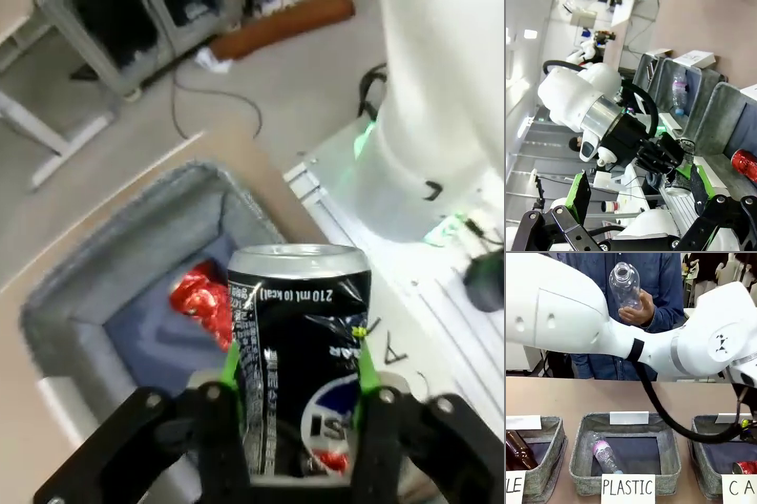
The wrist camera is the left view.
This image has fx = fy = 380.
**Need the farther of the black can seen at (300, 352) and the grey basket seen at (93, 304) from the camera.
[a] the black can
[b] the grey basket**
[b]

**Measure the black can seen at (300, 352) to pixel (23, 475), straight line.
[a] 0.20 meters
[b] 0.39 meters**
[b]

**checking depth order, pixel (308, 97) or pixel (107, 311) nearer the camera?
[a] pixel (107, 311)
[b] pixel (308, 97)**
[a]

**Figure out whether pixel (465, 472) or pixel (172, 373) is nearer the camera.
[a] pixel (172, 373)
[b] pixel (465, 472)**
[b]

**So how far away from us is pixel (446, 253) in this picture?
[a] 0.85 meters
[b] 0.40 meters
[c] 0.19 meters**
[b]

